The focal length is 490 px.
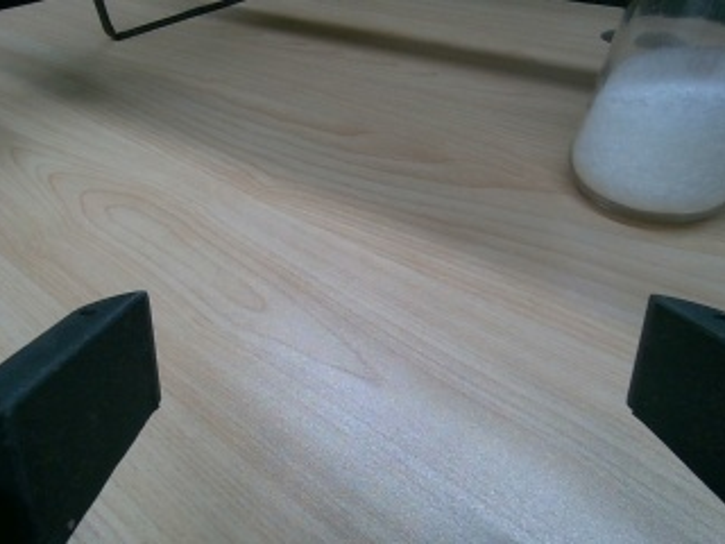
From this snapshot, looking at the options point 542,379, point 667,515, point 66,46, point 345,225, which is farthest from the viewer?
point 66,46

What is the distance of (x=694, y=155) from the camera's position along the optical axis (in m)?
0.24

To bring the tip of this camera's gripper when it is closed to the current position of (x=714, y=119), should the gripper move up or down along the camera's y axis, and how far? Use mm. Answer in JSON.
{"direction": "up", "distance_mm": 78}

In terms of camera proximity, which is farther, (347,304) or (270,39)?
(270,39)

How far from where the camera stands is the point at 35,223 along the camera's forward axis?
0.28m

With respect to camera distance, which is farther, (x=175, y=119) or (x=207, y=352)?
(x=175, y=119)

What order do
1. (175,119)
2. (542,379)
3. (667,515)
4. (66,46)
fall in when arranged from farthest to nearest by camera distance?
1. (66,46)
2. (175,119)
3. (542,379)
4. (667,515)

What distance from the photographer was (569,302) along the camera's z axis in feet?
0.74

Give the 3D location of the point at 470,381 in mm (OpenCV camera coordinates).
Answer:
(42, 43, 194)

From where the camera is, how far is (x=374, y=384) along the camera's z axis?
0.19 meters

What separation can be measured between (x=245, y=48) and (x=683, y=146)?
0.44 meters

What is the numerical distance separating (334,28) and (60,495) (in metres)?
0.60

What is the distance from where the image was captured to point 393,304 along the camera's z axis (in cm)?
22.8

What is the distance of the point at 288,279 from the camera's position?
0.24 meters

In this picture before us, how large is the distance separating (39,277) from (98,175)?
0.345ft

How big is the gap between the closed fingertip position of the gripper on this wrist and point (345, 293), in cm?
12.3

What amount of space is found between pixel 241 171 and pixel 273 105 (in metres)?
0.11

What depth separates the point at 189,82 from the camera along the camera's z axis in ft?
1.47

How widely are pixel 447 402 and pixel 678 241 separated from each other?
16.3cm

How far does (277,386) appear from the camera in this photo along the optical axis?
0.636 ft

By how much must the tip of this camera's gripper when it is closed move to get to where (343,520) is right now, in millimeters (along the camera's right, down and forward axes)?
(-12, 70, 42)

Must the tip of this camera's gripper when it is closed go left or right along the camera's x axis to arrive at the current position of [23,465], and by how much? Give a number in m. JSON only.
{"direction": "left", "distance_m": 0.045}

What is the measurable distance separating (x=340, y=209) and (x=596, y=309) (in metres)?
0.14

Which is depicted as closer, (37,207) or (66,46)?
(37,207)

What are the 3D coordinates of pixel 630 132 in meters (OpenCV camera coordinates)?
(0.131, -0.068, 0.244)

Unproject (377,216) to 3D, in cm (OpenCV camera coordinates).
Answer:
(0.8, -3.2, 28.3)

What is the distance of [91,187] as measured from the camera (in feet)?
1.03
